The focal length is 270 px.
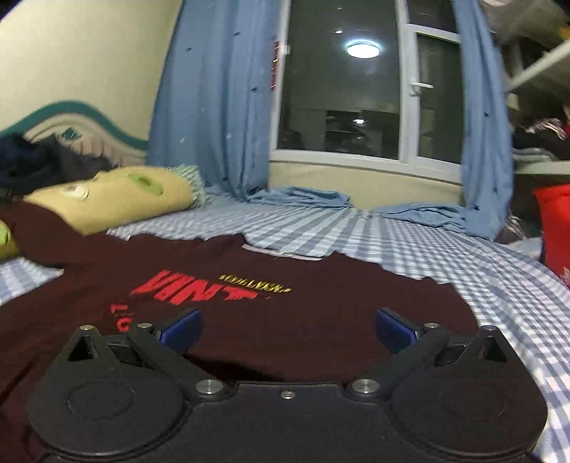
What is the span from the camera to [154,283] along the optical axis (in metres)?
0.331

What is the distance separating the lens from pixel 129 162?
147.0 centimetres

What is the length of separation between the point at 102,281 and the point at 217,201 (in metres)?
1.054

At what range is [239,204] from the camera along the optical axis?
1239 millimetres

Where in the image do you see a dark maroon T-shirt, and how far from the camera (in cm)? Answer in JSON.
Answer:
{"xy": [285, 313], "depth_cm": 29.4}

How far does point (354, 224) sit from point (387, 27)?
143.9 cm

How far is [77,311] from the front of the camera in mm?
218

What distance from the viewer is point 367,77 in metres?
1.363

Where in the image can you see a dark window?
(341, 82)

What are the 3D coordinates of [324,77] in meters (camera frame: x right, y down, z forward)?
(0.217, -1.071, 1.441)

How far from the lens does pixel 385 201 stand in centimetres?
139.5

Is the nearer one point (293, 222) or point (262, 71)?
point (293, 222)

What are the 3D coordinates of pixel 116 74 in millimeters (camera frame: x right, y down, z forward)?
(-1111, -1101, 1165)

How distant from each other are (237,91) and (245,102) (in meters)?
0.101

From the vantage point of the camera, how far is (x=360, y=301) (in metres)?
0.323

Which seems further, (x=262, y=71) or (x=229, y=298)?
(x=262, y=71)

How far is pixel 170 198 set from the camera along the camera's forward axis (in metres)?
0.892

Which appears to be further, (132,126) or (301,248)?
(132,126)

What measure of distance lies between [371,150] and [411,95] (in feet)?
1.460

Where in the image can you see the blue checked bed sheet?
[409,242]
